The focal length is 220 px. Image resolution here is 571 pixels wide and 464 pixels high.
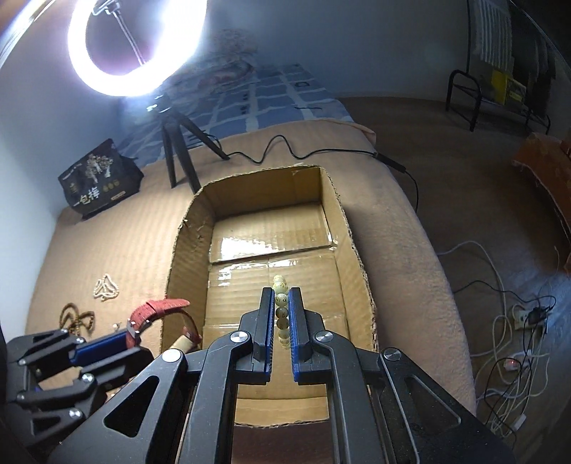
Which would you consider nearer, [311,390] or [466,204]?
[311,390]

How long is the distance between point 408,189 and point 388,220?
59.5 cm

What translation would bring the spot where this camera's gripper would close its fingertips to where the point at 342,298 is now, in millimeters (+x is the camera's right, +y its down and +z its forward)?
(62, 27, 85)

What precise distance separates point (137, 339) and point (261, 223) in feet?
0.70

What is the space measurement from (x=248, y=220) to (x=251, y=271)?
80 mm

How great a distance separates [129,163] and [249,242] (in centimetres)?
39.0

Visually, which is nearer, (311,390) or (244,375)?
(244,375)

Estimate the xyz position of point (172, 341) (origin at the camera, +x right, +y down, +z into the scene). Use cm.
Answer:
(-10.1, 9.8, 17.1)

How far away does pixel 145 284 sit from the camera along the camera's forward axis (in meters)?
0.28

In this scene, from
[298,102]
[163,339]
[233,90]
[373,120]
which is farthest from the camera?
[373,120]

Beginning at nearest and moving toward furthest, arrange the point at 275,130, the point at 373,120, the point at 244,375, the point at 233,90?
1. the point at 244,375
2. the point at 275,130
3. the point at 233,90
4. the point at 373,120

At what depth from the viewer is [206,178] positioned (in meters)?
0.41

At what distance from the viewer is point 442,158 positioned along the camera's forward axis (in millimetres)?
810

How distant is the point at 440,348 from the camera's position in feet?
0.54

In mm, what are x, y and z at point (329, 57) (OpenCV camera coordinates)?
(337, -1249, 1119)

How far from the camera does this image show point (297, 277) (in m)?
0.24

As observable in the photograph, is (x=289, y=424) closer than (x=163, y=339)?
Yes

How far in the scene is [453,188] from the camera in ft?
2.27

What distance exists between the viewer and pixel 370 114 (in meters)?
1.14

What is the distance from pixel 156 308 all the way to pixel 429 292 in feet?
0.87

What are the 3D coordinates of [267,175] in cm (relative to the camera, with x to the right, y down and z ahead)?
(-1.7, -7.8, 27.1)

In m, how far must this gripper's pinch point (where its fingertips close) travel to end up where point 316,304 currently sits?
0.10

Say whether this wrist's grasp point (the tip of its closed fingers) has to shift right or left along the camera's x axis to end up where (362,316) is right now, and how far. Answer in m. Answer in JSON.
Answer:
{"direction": "right", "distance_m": 0.065}

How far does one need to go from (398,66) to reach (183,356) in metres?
1.90

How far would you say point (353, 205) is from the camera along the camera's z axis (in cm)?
29.9

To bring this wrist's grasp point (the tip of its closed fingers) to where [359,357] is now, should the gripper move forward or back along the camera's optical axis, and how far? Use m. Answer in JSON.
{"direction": "back", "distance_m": 0.060}

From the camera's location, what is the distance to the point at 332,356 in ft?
0.22
